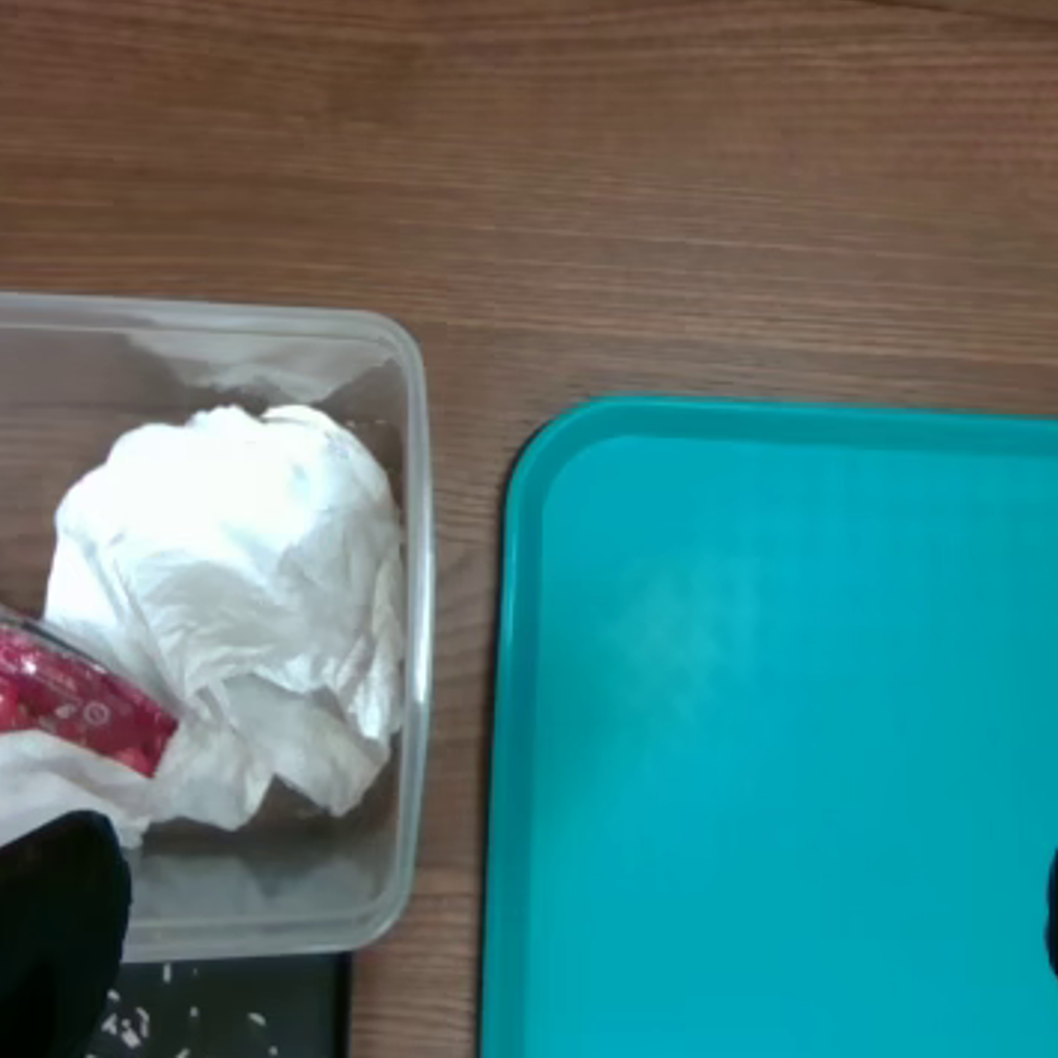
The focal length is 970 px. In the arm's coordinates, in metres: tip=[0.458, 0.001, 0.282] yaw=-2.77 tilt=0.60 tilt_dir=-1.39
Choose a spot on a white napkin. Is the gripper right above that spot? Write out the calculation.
White napkin: pixel (227, 555)
Going straight down, the gripper lands at: (496, 711)
Gap right in the picture ≈ -0.098 m
Gap up in the picture ≈ 0.055 m
Picture right, in the arm's axes = (cos(yaw), sin(yaw)) = (cos(-2.77), sin(-2.77)) = (-0.932, -0.363)
Picture up, in the arm's axes = (-sin(yaw), cos(yaw)) = (0.363, -0.932)
Move = gap right · picture right + gap up · picture up = -0.098 · (-0.932, -0.363) + 0.055 · (0.363, -0.932) = (0.111, -0.016) m
Goal = tip + move = (0.458, 0.001) + (0.111, -0.016) = (0.569, -0.015) m
Distance to move = √(0.111² + (-0.016)²) = 0.112 m
Lined up (within 0.02 m)? 0.112 ≥ 0.02, so no
